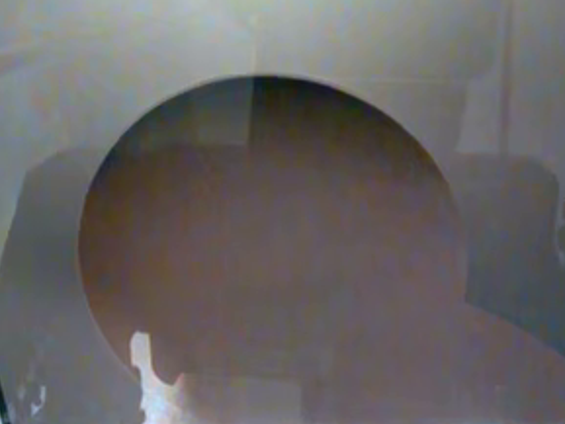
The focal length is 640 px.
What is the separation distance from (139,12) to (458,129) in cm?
3.6

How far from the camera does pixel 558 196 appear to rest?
0.07 meters

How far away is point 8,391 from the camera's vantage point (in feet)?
0.28

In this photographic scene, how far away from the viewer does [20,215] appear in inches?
2.97

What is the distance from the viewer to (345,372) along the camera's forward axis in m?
0.08

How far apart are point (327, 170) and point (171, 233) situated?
0.02 metres

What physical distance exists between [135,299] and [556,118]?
0.05m

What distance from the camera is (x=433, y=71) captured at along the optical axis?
2.63 inches

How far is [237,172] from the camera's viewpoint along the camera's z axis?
0.07 metres

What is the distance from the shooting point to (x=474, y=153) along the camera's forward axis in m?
0.07

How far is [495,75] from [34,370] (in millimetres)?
67

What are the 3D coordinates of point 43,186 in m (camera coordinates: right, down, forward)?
(-0.027, -0.003, 0.074)

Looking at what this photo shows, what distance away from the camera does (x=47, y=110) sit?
7.1cm

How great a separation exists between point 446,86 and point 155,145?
32mm

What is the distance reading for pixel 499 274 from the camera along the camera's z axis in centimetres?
7.5

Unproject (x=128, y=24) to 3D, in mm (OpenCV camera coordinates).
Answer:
(-16, -19, 67)

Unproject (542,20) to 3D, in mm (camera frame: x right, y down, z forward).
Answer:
(27, -20, 64)
